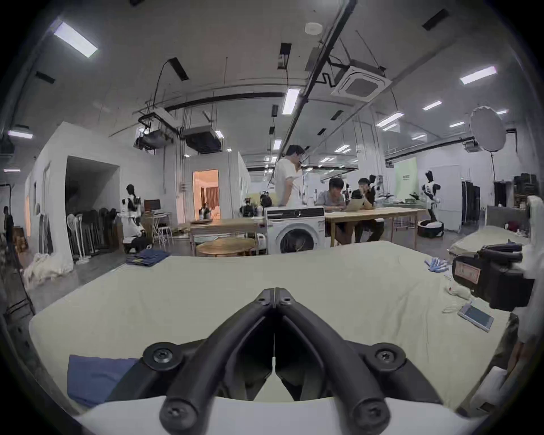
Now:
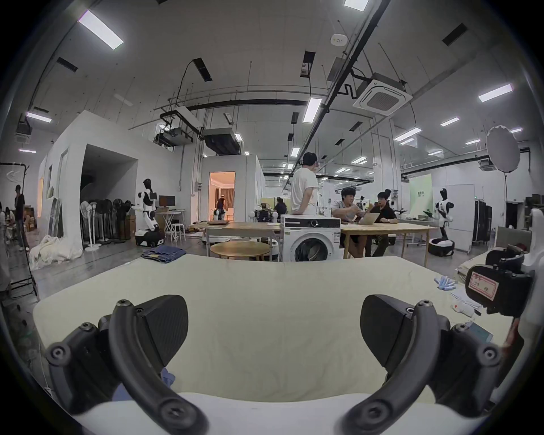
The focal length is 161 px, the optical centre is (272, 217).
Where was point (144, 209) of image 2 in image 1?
[129, 216]
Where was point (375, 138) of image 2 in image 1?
[357, 125]
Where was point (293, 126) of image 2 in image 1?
[273, 119]
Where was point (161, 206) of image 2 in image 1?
[147, 210]
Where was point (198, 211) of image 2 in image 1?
[184, 212]
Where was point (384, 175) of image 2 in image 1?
[369, 161]
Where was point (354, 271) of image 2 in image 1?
[340, 259]
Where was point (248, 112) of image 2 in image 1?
[227, 108]
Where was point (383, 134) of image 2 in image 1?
[365, 121]
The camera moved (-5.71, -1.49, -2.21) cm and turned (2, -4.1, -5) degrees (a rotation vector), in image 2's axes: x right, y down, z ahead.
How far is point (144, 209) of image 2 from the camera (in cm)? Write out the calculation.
Same point in image 1: (129, 216)
Lens distortion: too large to triangulate
Depth by eye ≈ 290.0 cm
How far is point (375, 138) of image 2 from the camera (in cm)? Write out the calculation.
Same point in image 1: (357, 125)
Lens distortion: too large to triangulate
Depth by eye ≈ 562.4 cm
